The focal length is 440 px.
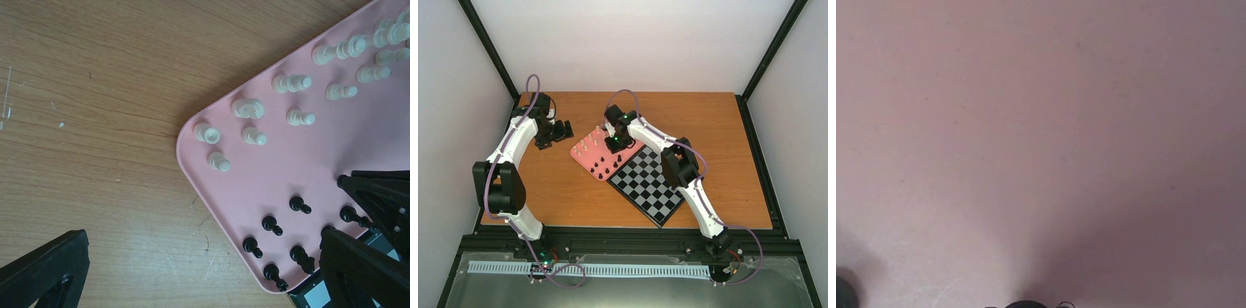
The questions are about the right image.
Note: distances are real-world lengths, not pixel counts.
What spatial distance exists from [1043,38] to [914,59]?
0.103ft

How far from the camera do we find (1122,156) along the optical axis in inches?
3.84

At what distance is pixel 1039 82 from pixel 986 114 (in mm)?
14

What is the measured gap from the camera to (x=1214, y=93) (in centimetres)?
9.3

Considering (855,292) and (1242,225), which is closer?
(1242,225)

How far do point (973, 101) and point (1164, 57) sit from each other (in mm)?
43

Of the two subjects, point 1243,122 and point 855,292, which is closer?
point 1243,122

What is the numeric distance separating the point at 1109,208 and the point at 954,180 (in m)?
0.04

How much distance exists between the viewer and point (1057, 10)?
9.6cm

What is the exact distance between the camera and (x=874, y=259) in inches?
4.44

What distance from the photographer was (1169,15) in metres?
0.09

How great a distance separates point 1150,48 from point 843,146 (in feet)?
0.26

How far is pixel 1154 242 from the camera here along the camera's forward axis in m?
0.10

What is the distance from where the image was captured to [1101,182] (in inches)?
3.90

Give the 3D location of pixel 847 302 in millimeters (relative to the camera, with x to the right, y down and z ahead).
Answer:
(-51, 40, 112)

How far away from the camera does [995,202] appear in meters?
0.10

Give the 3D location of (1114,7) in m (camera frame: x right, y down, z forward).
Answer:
(0.016, -0.031, 0.094)

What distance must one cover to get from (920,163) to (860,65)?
28 millimetres

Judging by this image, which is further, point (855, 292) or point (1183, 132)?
point (855, 292)

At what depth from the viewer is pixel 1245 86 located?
0.299 ft

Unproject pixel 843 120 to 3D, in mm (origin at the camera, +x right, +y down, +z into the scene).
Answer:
(-50, -8, 109)
